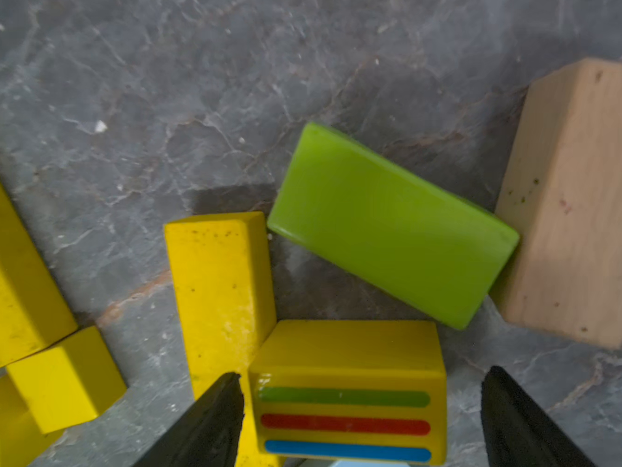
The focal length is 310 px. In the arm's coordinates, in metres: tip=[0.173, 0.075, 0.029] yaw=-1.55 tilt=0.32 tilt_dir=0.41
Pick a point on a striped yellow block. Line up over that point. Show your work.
Striped yellow block: at (347, 411)
Where the gripper would land: (360, 396)
Gap right in the picture ≈ -0.003 m
Gap up in the picture ≈ 0.003 m
Picture right, in the arm's axes = (cos(yaw), sin(yaw)) = (cos(-1.55), sin(-1.55)) = (0.021, -1.000)
Picture up, in the arm's axes = (-sin(yaw), cos(yaw)) = (1.000, 0.021)
Move = gap right · picture right + gap up · picture up = -0.003 · (0.021, -1.000) + 0.003 · (1.000, 0.021) = (0.003, 0.003) m
Goal = tip + move = (0.173, 0.075) + (0.003, 0.003) = (0.176, 0.078) m
Distance to move = √(0.003² + 0.003²) = 0.004 m
Already lined up (within 0.02 m)? 0.004 < 0.02, so yes
